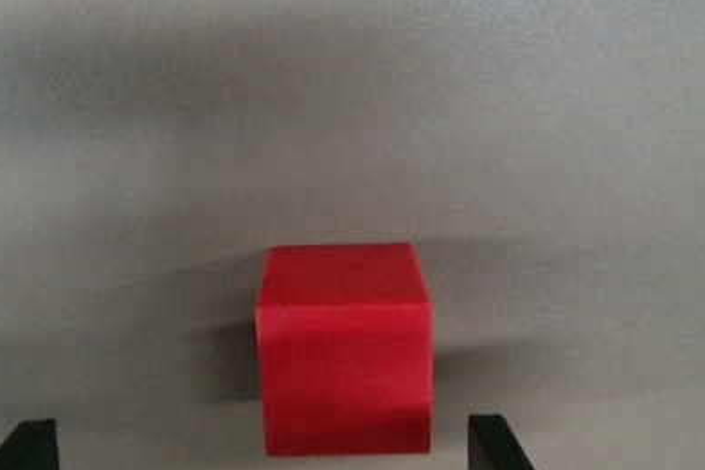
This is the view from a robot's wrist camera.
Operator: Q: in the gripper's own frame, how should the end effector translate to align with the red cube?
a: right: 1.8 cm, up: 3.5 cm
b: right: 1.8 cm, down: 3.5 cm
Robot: a
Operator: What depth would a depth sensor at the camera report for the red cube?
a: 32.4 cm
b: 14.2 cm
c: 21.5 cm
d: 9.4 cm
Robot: b
